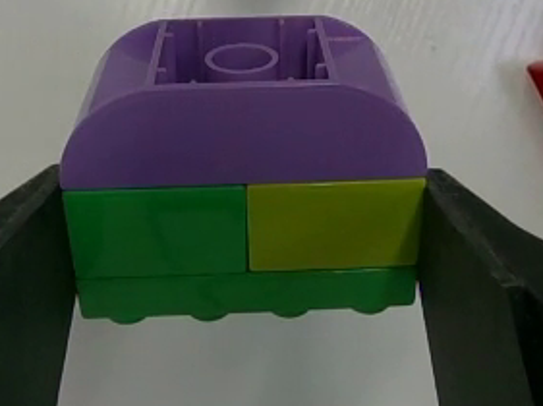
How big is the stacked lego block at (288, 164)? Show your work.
Real span ~ 6.2 cm
Edge pixels: (60, 175), (425, 159)
Span in the image = sqrt((425 - 60)**2 + (175 - 159)**2) = 365 px
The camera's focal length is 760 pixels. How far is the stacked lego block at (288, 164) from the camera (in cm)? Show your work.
Depth = focal length * real span / span in the image = 760 * 6.2 / 365 = 12.9 cm
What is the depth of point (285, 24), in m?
0.146
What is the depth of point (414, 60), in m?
0.273
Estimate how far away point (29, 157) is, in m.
0.261
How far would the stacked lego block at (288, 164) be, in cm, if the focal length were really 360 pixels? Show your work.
Depth = focal length * real span / span in the image = 360 * 6.2 / 365 = 6.1 cm
